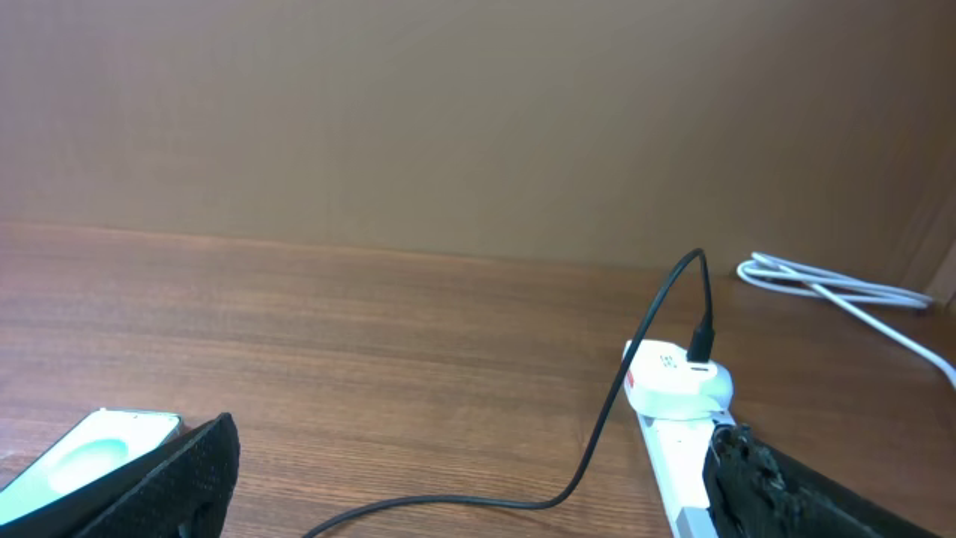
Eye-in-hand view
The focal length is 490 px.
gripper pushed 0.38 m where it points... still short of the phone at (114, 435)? no
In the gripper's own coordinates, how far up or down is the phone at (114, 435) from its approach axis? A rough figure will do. Go 6 in down.
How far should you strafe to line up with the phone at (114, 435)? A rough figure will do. That's 9 in left.
